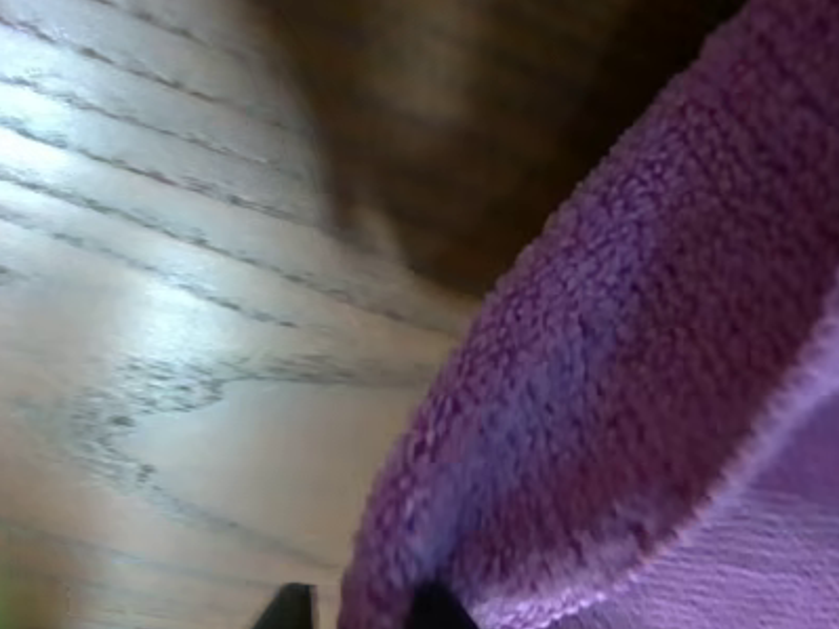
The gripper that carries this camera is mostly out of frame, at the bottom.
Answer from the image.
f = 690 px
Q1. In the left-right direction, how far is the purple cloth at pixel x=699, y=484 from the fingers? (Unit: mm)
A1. right by 61

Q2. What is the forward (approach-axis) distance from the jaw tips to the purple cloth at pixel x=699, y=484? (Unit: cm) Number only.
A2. 2.7

